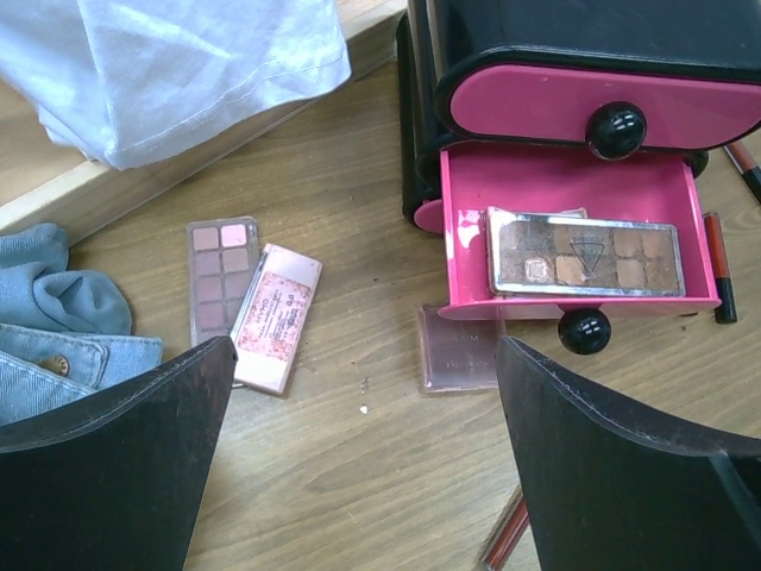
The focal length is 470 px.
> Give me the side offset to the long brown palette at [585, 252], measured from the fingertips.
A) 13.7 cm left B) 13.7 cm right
B) 13.7 cm right
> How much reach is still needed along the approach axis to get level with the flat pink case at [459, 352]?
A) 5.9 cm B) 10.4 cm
B) 10.4 cm
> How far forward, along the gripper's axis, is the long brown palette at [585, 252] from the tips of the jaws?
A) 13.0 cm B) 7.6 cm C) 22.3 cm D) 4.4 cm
A) 13.0 cm
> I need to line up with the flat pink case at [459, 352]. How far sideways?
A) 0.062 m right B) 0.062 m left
A) 0.062 m right
